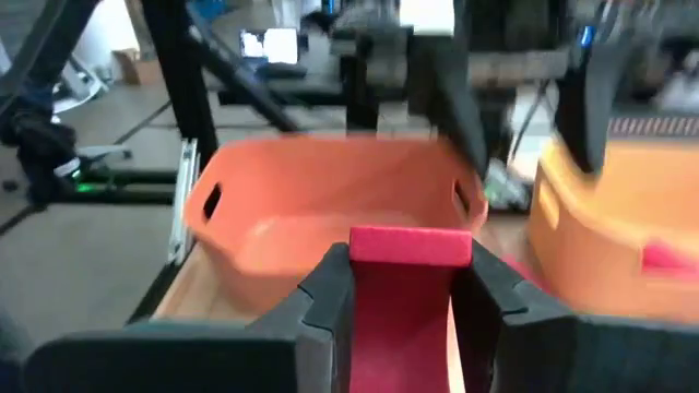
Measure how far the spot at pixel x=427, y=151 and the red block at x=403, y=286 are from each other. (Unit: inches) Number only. 15
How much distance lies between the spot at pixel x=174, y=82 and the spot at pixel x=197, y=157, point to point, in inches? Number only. 4
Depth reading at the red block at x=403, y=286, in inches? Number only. 4
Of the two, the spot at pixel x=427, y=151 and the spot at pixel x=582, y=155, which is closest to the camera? spot at pixel x=582, y=155
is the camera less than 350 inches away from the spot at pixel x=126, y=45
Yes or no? yes
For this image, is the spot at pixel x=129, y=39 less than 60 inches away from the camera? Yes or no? no
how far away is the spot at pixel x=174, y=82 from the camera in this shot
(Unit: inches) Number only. 16
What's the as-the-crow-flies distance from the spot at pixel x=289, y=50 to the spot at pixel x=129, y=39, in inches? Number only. 137
